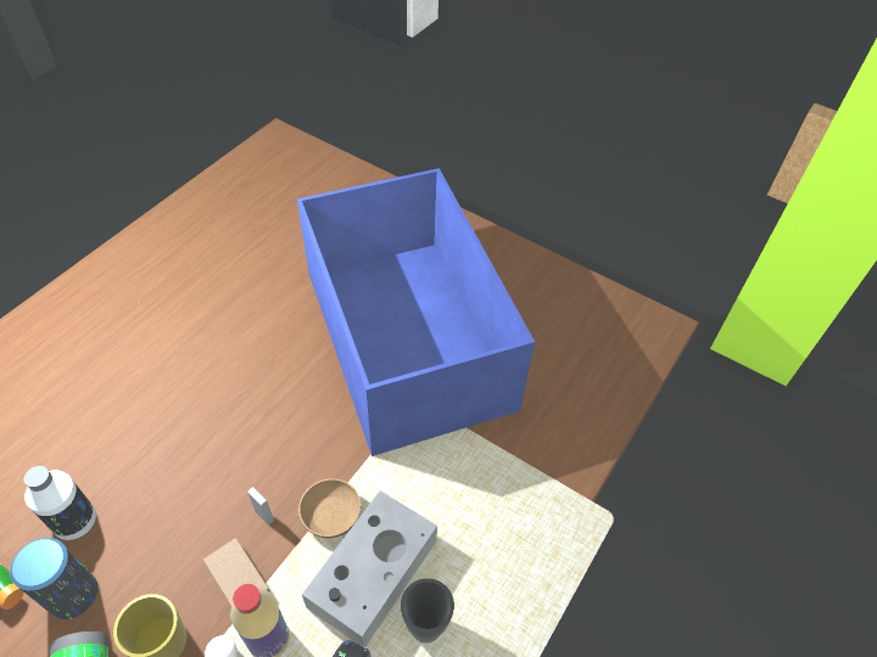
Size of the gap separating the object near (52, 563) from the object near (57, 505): 4.8cm
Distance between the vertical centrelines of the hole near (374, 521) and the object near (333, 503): 7.4cm
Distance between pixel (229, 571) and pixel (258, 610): 16.9cm
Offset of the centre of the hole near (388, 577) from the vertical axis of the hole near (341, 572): 6.2cm
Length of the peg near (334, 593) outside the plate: 1.0cm
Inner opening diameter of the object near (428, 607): 5.7cm
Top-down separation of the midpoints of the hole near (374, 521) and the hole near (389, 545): 4.2cm
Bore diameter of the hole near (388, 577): 1.4cm
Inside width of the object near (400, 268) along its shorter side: 23.6cm
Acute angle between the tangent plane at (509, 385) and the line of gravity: 0°
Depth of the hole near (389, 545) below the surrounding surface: 2.3cm
